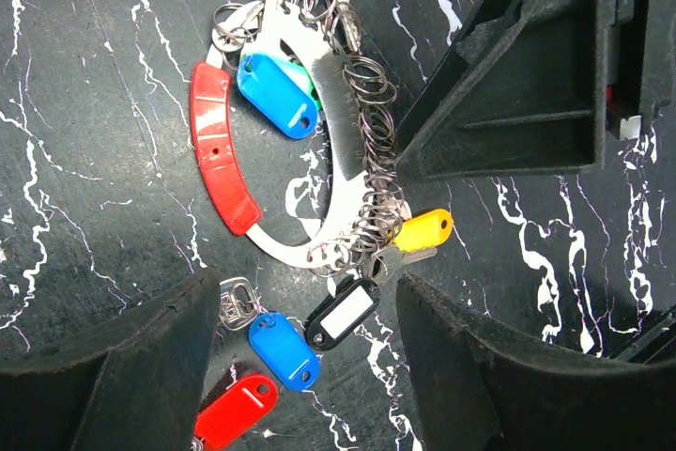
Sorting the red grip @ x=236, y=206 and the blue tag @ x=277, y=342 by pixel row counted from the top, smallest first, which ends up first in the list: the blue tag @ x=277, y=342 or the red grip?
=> the red grip
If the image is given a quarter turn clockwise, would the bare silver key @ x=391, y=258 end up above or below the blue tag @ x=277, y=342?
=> below
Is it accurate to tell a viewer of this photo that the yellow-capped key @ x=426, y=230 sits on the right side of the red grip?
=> yes
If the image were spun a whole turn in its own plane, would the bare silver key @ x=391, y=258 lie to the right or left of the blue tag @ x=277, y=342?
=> right
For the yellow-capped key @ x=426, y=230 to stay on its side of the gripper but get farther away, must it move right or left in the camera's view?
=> right
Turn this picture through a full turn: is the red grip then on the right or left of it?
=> left
